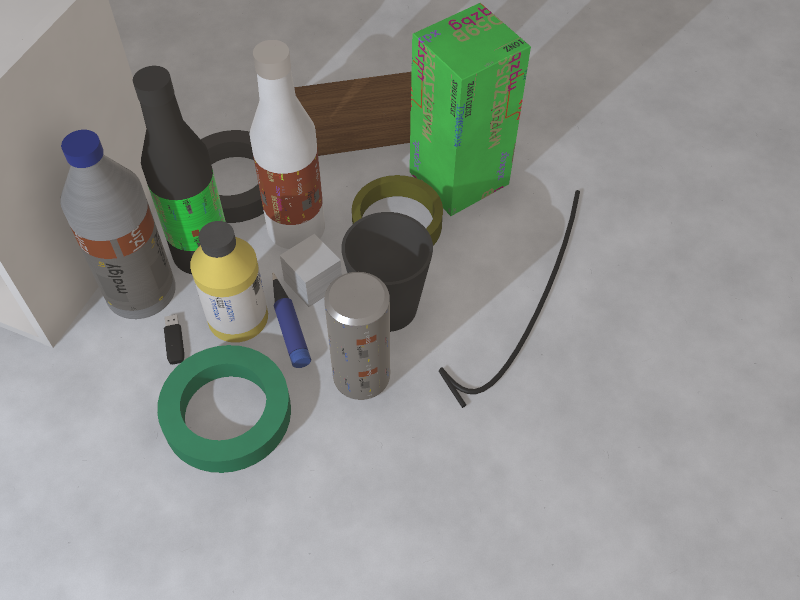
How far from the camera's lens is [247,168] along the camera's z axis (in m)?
0.983

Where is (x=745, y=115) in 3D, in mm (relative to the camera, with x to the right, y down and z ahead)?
(396, -211, 1032)

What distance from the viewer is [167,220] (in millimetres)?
837

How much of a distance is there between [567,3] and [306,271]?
0.543 metres

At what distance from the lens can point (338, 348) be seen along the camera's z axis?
2.482 ft

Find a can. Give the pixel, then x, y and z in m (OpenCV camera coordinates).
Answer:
[359, 334], at (-0.033, 0.028, 0.727)

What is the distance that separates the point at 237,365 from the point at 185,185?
0.549 feet

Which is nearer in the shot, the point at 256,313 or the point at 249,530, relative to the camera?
the point at 249,530

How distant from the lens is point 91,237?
2.519 ft

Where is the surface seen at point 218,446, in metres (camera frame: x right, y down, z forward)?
(-0.156, 0.126, 0.773)

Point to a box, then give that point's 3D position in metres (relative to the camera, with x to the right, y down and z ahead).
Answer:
(466, 105), at (0.061, -0.177, 0.821)

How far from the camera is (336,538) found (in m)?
0.753

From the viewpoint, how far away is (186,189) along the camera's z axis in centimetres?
79.9

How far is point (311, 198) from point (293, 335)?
13.5 cm

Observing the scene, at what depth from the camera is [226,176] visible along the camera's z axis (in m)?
0.976

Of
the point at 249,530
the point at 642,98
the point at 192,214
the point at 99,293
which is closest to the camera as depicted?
the point at 249,530

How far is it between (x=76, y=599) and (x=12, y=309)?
294 millimetres

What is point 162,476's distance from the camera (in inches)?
30.81
